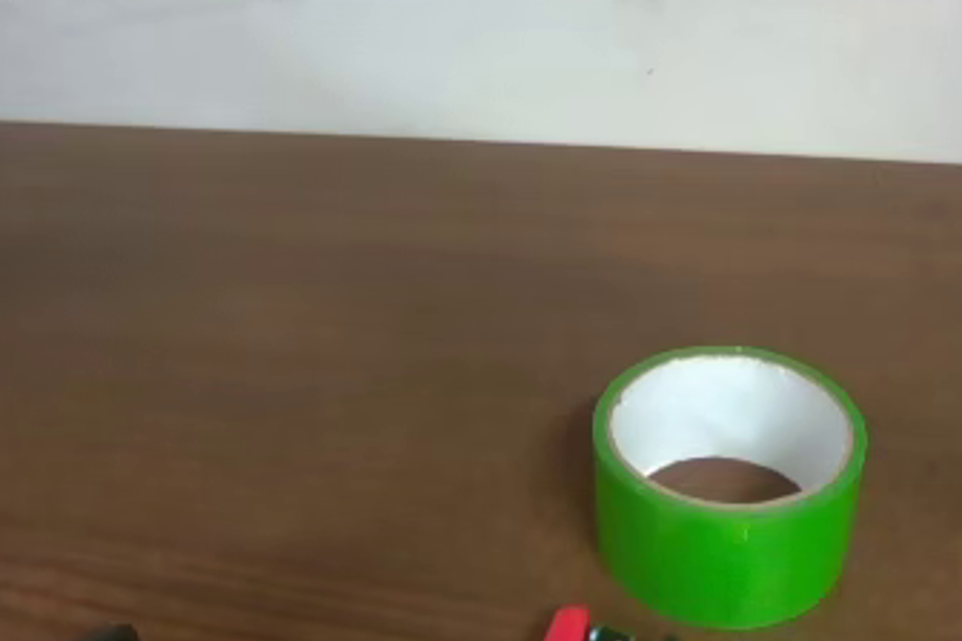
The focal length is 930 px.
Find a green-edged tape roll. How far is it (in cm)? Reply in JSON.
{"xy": [731, 565], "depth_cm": 27.9}
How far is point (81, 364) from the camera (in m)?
0.423
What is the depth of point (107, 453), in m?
0.373
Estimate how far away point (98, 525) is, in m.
0.340
